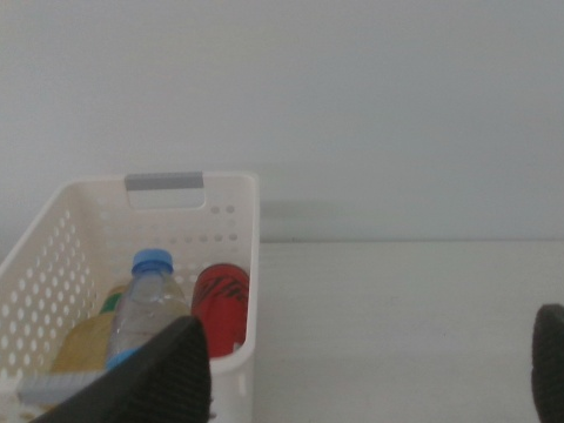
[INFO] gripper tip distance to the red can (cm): 39.5
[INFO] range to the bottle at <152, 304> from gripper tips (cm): 33.9
